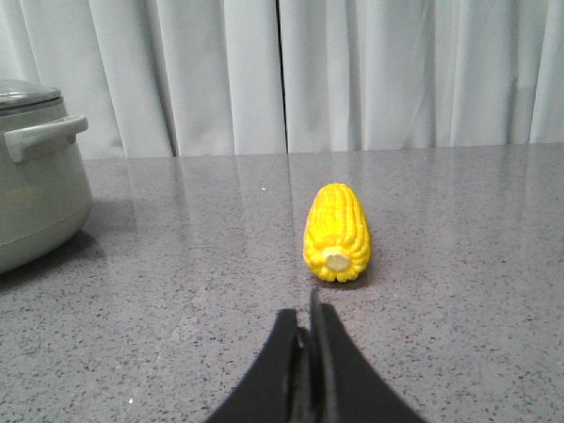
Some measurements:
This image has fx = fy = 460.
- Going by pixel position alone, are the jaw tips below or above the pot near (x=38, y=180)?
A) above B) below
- B
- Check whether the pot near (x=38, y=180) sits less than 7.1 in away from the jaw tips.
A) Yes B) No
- B
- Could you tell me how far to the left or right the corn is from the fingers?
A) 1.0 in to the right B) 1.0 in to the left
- A
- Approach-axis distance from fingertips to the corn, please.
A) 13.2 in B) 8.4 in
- B
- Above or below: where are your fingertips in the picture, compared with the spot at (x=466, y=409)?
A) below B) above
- B
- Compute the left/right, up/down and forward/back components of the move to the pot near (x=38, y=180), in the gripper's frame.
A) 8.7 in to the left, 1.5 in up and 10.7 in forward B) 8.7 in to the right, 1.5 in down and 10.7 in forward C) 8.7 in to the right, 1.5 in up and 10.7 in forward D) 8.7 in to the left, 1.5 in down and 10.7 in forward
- D
